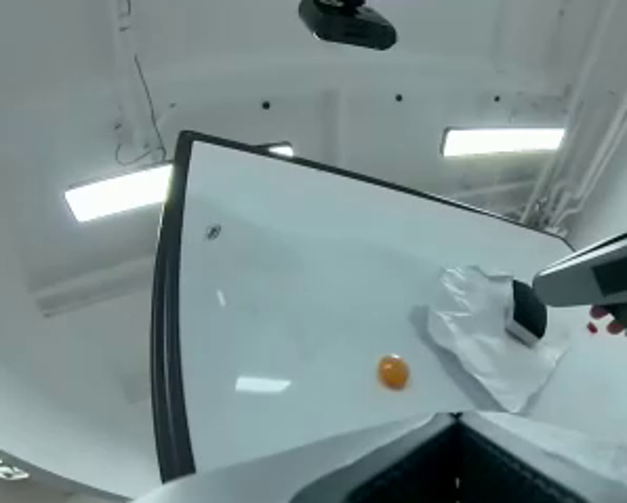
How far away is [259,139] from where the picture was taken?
2.60 metres

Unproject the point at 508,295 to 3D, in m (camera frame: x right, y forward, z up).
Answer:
(0.294, 0.423, -0.072)

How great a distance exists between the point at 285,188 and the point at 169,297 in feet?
0.79

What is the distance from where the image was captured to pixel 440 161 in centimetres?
305.4

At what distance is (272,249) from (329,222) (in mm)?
108

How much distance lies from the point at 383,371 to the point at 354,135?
271.4cm

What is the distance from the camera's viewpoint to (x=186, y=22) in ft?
6.21

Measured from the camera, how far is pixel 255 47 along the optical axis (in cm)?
210.0

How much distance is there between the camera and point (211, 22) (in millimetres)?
1928

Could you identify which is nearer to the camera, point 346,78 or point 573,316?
point 573,316

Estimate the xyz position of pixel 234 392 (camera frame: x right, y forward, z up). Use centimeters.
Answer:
(-6.0, 22.7, -9.7)

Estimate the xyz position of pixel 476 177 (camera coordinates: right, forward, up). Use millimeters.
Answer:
(1803, 3235, 872)

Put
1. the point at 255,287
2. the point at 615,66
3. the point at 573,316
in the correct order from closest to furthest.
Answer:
the point at 255,287, the point at 573,316, the point at 615,66

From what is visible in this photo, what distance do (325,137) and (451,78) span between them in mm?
1250

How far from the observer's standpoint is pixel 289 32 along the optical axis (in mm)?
2066

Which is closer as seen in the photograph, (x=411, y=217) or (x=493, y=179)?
(x=411, y=217)

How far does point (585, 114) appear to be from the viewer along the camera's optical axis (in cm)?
235.3

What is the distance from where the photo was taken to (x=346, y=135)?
2710mm

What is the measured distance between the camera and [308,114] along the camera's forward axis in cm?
253.2

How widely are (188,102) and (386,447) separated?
8.604 ft

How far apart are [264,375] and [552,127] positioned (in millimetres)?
2826

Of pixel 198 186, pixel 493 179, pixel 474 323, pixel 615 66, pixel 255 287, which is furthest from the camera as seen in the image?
pixel 493 179
